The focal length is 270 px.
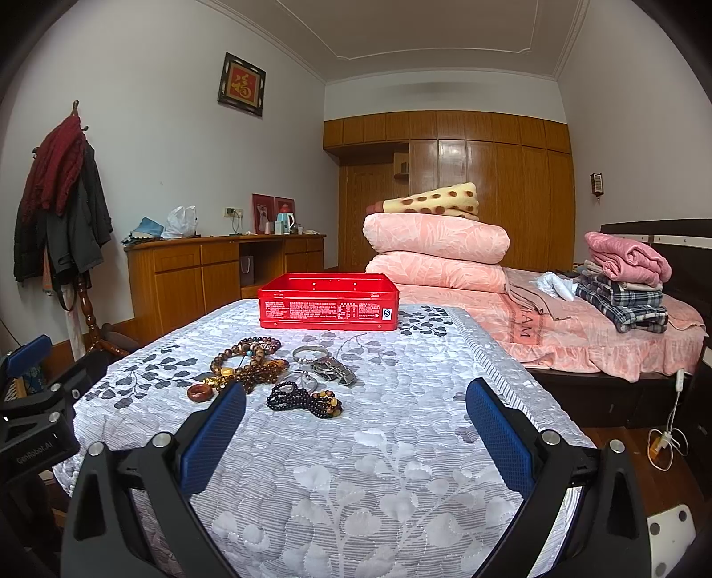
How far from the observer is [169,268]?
1396mm

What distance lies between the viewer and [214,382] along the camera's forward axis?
0.263 metres

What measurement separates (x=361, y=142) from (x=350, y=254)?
1818 mm

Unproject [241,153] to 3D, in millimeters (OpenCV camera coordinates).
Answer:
(-1157, -1517, 2296)

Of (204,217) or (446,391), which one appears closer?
(446,391)

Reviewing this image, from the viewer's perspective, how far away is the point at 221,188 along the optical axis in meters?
2.177

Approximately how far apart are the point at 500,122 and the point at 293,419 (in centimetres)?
402.2

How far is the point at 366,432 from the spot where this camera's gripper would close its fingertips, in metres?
0.109

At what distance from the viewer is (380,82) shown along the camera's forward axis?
3155mm

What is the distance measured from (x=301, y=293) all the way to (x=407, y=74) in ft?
14.237

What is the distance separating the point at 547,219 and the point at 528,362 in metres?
2.961

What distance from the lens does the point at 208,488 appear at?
0.131 metres

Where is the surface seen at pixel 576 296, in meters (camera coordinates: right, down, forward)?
(1.036, -0.030, 0.982)

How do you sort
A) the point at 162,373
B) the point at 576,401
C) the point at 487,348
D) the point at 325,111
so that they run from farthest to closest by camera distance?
1. the point at 325,111
2. the point at 576,401
3. the point at 487,348
4. the point at 162,373

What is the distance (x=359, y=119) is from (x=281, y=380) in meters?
4.178

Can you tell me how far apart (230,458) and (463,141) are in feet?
12.717

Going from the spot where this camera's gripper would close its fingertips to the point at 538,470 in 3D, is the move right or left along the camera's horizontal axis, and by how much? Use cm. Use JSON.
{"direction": "right", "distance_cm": 5.0}

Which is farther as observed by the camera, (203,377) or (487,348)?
(487,348)

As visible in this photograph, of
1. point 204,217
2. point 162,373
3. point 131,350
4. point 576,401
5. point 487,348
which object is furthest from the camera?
point 204,217

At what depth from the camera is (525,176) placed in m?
2.741

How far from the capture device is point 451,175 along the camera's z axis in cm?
312.4

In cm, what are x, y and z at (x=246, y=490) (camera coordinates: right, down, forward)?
(-7.0, 12.1, 13.6)

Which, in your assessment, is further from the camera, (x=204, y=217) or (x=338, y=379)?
(x=204, y=217)

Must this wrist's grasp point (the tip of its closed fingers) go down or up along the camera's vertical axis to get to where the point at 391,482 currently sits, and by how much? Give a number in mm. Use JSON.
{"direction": "down", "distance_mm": 83}

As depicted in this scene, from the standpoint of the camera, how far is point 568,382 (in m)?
0.714

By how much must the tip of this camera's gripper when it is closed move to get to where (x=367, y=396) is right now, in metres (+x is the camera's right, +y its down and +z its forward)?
(0.011, 0.059, 0.138)

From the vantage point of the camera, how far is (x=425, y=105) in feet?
9.926
